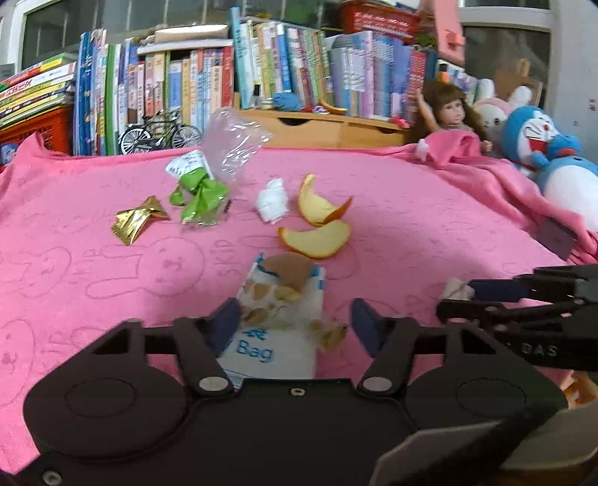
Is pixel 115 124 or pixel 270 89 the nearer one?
pixel 115 124

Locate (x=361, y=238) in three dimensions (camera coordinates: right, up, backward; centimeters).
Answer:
(6.7, -0.4, -28.8)

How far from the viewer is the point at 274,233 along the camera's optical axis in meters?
0.278

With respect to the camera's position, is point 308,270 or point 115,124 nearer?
point 308,270

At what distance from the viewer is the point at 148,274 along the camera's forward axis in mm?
204

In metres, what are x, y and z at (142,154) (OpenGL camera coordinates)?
(-0.292, 0.152, -0.455)

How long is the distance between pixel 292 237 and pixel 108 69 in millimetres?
536

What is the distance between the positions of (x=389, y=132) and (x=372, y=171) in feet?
0.702

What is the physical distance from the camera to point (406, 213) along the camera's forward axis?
35.7 cm

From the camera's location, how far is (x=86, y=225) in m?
0.250

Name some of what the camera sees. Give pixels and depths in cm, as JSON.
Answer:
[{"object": "white bag", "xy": [278, 318], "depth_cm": 18.0}, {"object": "pink blanket", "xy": [411, 224], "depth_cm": 33.1}]

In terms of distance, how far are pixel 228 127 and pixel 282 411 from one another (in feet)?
0.922

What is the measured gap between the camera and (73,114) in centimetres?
39.6

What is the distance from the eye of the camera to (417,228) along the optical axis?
32.5cm

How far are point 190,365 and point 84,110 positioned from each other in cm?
60.6

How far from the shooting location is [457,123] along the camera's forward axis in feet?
1.788

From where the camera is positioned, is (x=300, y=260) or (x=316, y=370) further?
(x=300, y=260)

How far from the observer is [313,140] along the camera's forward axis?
0.605 metres
